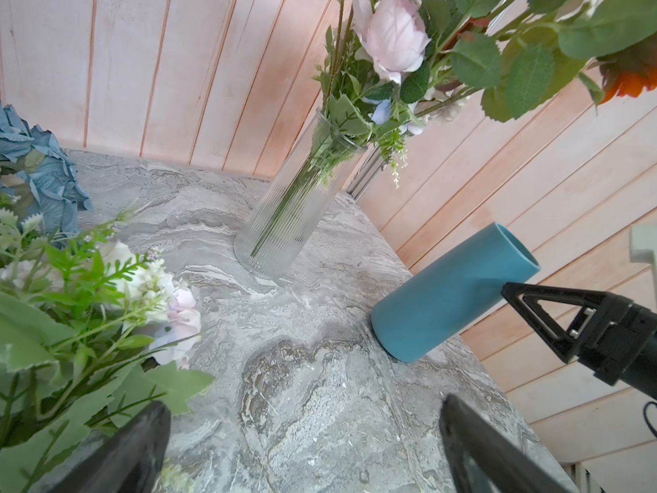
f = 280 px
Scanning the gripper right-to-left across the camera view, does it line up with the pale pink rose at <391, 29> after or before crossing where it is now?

before

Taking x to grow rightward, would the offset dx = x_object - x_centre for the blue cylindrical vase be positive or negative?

positive

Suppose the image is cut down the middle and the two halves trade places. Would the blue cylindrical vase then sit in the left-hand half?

yes

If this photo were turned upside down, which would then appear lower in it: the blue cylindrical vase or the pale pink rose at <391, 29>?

the pale pink rose

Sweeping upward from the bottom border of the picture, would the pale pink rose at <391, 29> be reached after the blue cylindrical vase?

yes

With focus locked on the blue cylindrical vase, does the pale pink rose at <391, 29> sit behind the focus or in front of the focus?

in front of the focus

